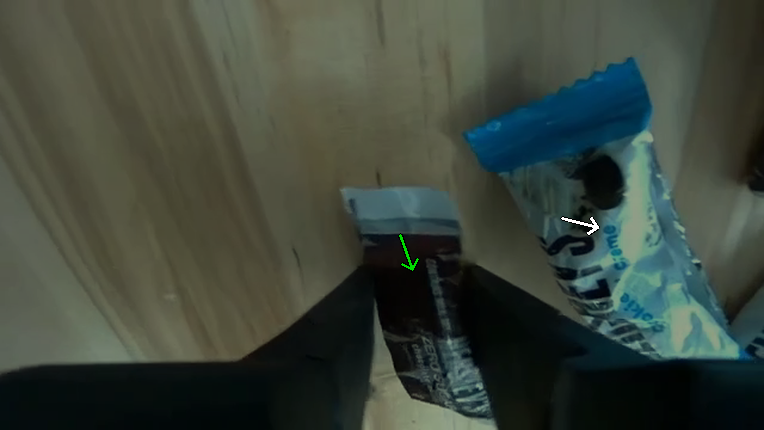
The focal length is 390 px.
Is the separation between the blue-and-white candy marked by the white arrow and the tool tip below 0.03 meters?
no

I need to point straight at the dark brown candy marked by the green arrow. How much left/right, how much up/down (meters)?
Approximately 0.005 meters to the left and 0.011 meters up.

